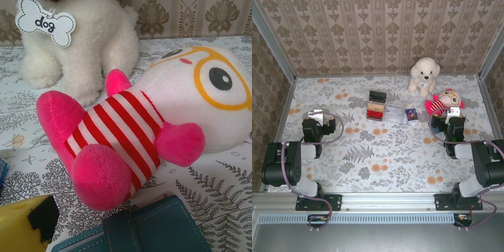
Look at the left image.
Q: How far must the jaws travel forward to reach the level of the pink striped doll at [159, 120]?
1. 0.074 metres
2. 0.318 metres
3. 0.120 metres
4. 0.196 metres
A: 1. 0.074 metres
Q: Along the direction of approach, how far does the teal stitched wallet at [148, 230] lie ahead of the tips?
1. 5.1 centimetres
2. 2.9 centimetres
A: 2. 2.9 centimetres
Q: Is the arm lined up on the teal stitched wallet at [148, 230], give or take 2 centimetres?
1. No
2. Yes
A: 1. No
